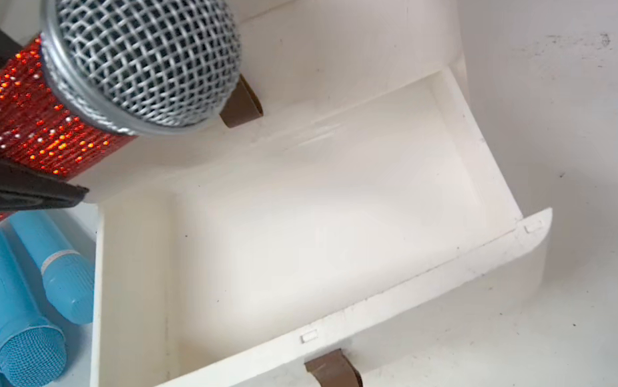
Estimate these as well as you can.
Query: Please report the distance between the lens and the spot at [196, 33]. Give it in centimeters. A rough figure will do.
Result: 16cm
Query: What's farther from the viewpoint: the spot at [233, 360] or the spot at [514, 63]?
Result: The spot at [514, 63]
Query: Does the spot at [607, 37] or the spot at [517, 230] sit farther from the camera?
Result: The spot at [607, 37]
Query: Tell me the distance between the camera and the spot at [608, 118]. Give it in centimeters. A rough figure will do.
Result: 37cm
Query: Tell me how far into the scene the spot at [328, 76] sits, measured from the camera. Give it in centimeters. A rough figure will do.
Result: 25cm
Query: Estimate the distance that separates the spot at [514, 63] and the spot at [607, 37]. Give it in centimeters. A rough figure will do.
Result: 10cm
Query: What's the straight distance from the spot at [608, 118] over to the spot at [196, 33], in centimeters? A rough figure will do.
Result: 38cm
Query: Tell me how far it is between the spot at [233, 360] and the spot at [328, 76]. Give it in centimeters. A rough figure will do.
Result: 15cm
